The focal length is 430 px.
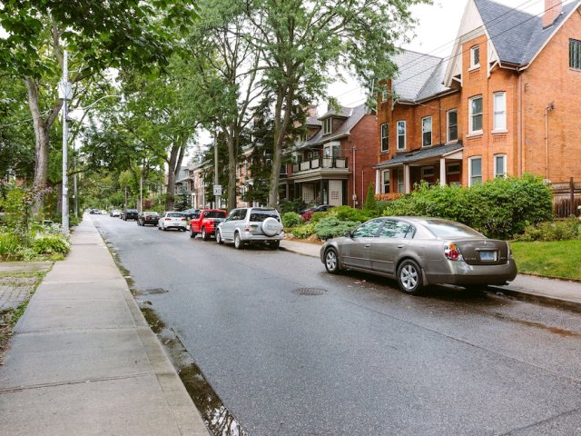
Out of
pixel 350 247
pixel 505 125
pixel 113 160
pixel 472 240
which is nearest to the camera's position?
pixel 472 240

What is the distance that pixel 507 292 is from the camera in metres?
8.52

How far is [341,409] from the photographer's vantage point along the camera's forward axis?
354 cm

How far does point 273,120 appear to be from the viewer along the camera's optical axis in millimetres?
32609

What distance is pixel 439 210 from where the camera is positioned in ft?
47.4

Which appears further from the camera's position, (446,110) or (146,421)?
(446,110)

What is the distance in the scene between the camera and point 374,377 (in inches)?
166

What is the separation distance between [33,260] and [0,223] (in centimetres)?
509

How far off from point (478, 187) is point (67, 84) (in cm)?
1739

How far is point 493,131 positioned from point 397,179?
28.0 feet

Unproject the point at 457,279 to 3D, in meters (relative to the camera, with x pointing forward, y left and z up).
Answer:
(7.64, -2.95, -1.09)

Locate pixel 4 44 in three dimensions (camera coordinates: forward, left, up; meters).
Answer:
(7.77, 5.23, 3.17)

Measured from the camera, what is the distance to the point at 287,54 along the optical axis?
71.6ft

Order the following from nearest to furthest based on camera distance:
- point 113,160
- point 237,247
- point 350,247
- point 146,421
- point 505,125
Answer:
point 146,421
point 350,247
point 237,247
point 505,125
point 113,160

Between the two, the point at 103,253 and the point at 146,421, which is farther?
the point at 103,253

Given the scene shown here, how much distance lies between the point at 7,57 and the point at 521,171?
2176 cm

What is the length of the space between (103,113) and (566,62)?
32.0 metres

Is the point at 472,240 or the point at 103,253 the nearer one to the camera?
the point at 472,240

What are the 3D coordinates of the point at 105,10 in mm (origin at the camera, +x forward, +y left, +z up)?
(5857, 2543, 2856)

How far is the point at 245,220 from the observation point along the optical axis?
58.8 ft

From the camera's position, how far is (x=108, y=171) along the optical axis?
103 feet

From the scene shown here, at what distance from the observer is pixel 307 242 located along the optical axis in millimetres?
20155

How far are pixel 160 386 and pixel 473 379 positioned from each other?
2960 millimetres
